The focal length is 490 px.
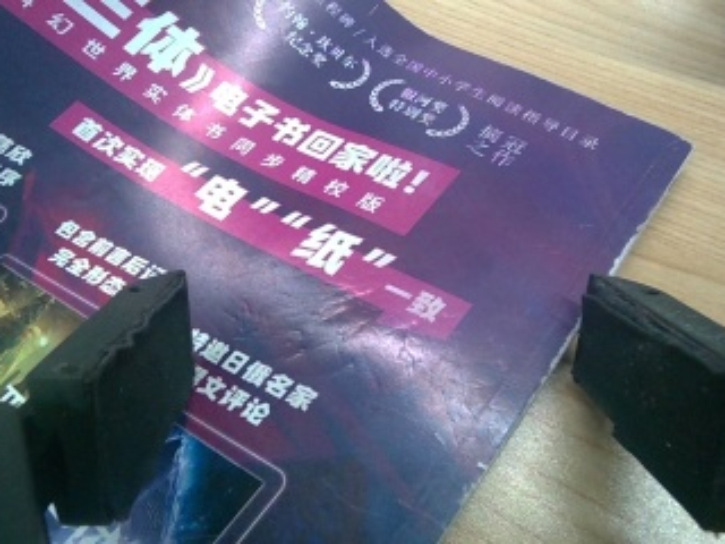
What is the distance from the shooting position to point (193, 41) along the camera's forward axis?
0.143 meters

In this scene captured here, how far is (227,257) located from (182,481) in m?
0.047

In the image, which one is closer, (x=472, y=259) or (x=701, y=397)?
(x=701, y=397)

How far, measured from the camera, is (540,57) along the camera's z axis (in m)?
0.155

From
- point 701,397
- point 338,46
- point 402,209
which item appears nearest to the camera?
point 701,397

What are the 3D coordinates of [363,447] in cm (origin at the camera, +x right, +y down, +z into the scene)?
(0.0, 3.2, 8.9)

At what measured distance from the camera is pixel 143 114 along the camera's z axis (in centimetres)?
13.2

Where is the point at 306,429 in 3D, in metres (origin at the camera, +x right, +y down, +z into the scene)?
(-0.010, 0.029, 0.091)

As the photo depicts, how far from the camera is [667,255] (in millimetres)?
117

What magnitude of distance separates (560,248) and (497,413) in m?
0.040

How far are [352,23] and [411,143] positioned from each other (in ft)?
0.168

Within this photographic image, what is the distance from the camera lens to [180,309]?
8.0cm

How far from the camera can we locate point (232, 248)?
11.1 centimetres

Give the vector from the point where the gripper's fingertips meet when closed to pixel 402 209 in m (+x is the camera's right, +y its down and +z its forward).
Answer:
(0.005, -0.023, 0.002)

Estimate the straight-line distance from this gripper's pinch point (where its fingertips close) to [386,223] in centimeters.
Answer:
2.0

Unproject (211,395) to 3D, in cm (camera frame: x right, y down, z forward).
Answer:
(-3.0, 2.4, 9.5)

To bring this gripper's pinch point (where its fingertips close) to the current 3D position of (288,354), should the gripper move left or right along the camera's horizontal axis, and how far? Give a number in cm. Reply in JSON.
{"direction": "left", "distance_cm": 1.9}

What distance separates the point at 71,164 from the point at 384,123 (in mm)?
82

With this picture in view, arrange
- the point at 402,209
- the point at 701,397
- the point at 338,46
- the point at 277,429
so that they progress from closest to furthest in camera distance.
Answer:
the point at 701,397 < the point at 277,429 < the point at 402,209 < the point at 338,46

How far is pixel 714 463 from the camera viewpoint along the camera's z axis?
0.215ft

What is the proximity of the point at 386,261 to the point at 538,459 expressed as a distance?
0.163 ft

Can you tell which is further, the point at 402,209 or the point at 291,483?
the point at 402,209

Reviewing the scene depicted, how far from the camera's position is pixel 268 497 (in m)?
0.085

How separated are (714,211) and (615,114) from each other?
3.3cm

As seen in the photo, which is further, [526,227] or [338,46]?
[338,46]

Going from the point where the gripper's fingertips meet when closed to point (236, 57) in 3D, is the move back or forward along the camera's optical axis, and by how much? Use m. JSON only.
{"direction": "forward", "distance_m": 0.029}

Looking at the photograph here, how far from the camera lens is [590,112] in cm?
12.7
